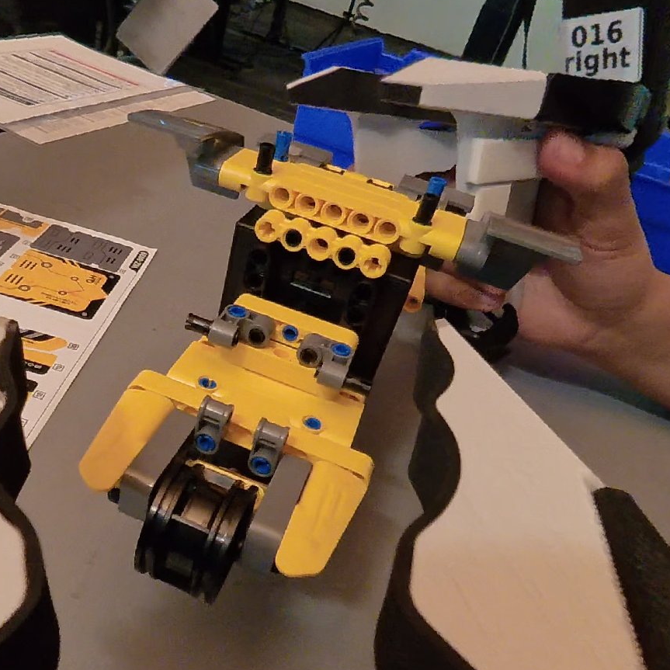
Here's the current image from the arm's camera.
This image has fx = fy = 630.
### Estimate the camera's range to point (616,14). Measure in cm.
32.1 centimetres.

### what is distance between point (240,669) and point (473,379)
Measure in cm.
12.7 centimetres.

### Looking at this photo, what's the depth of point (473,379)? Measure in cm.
11.7 centimetres.

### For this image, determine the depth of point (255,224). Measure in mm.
185 millimetres.

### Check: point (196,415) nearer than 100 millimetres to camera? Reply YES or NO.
NO.

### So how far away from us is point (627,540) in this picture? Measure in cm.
8.7 centimetres.

